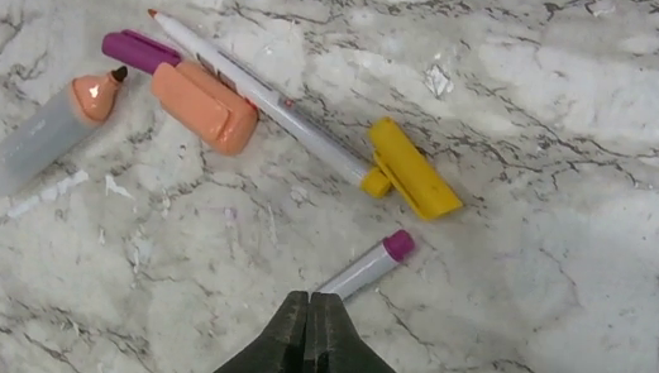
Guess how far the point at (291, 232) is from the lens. approx. 0.221m
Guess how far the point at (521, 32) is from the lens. approx. 0.187m
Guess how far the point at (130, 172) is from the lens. approx. 0.257m
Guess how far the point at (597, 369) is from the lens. approx. 0.173m
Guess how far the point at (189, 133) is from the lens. approx. 0.243m
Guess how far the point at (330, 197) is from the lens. approx. 0.214m
